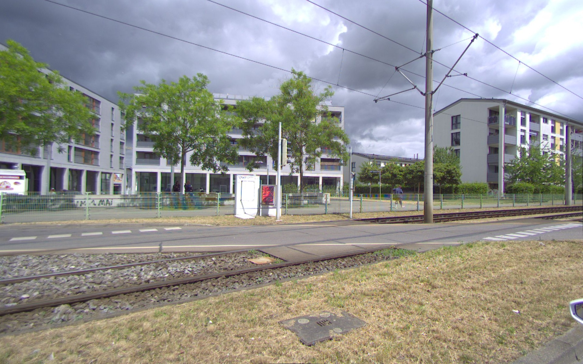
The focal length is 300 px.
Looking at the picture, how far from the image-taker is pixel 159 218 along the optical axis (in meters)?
10.7

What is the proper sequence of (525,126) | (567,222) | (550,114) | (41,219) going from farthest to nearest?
(550,114) → (525,126) → (567,222) → (41,219)

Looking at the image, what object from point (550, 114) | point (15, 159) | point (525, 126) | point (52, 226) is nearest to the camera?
point (52, 226)

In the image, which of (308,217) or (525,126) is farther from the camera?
(525,126)

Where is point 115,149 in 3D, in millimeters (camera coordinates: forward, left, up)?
(56737, 33775, 6409)

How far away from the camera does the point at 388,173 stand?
113 feet

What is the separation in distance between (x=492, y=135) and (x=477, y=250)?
154 ft

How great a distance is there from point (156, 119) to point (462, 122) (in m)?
48.6

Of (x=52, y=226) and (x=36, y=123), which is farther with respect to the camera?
(x=36, y=123)

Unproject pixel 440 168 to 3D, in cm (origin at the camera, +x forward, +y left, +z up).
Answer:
(3275, -1606, 164)

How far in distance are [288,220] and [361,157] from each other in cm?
6057

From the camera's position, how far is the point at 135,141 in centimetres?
4916

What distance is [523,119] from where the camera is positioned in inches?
1858

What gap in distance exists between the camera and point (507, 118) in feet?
148

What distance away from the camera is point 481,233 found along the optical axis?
8973mm

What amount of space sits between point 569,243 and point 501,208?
1726 cm

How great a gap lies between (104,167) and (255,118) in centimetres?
4515

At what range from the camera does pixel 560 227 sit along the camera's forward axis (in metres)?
10.8

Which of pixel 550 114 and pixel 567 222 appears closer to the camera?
pixel 567 222

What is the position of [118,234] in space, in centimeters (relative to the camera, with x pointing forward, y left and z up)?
(813, 477, -130)

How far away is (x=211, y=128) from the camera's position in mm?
16476

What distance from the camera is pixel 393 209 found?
19.1 m

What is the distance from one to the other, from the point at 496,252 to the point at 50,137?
17087mm
